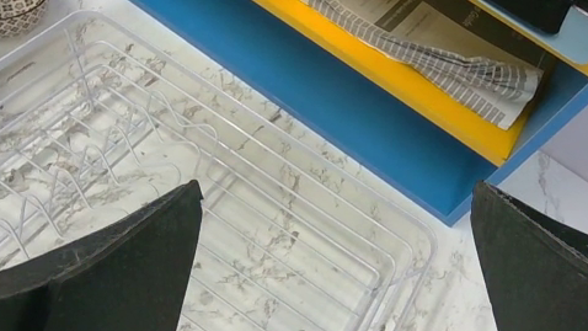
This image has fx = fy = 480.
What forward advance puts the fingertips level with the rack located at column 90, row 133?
25.1 cm
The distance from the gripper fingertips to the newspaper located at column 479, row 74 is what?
33.2 cm
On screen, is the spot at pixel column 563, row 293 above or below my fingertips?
below
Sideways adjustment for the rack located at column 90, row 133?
left 26.4 cm
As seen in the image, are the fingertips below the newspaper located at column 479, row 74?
yes
